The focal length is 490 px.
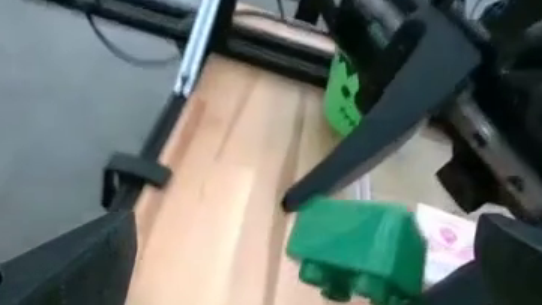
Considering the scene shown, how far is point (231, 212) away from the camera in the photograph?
0.48 meters

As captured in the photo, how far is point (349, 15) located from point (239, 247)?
0.935 feet

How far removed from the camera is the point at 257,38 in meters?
0.71

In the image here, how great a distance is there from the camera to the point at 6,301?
0.06 m

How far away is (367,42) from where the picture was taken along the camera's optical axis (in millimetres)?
219

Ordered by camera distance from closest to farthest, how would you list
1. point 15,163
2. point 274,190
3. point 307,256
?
point 307,256
point 274,190
point 15,163

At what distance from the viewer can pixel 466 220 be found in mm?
527

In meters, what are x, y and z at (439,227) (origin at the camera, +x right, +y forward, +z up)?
(0.174, 0.507, -0.077)

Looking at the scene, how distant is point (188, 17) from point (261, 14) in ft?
0.47

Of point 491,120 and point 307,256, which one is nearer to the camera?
point 307,256

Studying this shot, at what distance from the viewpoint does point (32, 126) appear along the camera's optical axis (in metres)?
1.67

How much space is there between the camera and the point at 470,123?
0.602 ft

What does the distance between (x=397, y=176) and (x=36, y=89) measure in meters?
1.63

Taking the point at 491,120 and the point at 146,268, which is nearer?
the point at 491,120

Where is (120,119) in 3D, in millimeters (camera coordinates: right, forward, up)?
(-561, 1807, 124)

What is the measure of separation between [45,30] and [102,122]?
65.0 centimetres

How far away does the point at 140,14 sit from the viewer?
68.4 cm

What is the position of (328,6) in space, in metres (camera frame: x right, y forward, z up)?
(0.071, 0.612, 0.183)

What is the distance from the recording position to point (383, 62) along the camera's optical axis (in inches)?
7.50

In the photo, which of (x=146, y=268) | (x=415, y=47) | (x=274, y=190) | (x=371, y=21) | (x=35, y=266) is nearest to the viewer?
(x=35, y=266)

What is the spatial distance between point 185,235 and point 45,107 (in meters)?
1.52

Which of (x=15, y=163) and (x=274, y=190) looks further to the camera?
(x=15, y=163)

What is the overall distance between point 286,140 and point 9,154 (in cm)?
130.0
